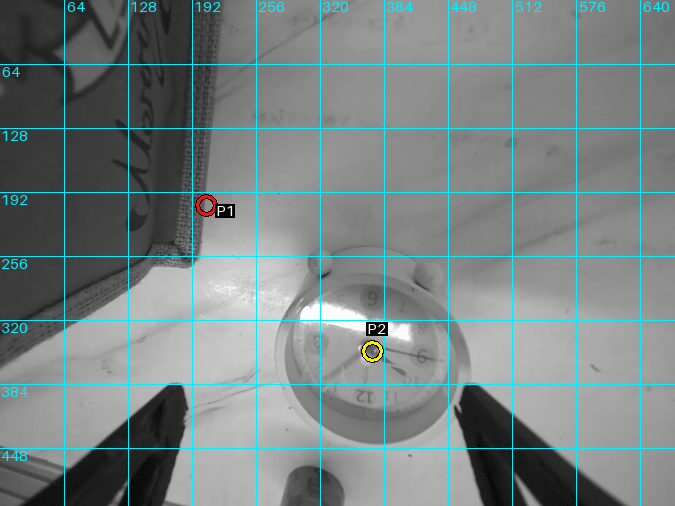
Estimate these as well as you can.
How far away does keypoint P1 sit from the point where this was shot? roughly 15.2 centimetres
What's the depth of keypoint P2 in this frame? roughly 13.7 centimetres
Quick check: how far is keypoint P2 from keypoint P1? roughly 11.3 centimetres
